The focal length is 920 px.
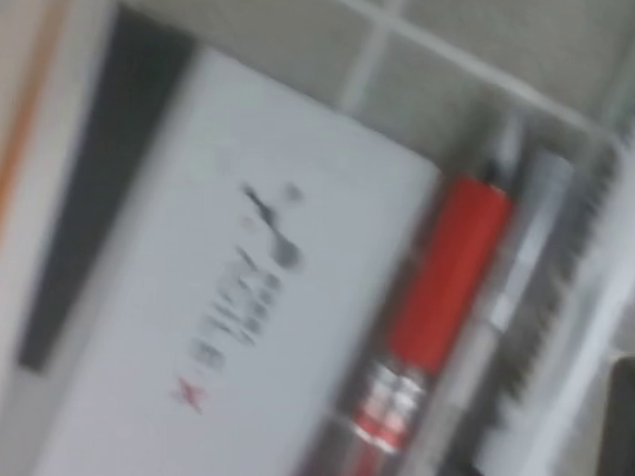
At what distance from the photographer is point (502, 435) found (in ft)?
0.633

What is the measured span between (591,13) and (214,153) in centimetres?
8.3

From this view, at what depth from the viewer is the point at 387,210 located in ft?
0.647

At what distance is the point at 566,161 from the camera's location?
19.2 centimetres

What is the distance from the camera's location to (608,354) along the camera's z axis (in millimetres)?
203

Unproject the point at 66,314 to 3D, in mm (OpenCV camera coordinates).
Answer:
(-55, 17, 204)

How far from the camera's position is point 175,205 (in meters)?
0.199

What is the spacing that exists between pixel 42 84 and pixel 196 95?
0.033m

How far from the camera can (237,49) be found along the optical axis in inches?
7.70

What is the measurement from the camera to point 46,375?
0.677 feet

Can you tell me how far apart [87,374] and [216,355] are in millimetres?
29

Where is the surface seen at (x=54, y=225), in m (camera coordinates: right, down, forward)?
(-0.057, -0.003, 0.201)

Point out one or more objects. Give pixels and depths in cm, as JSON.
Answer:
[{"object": "marker", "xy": [612, 216], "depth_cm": 18.7}]

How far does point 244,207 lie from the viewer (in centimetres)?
19.8

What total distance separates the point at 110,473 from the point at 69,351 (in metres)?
0.030
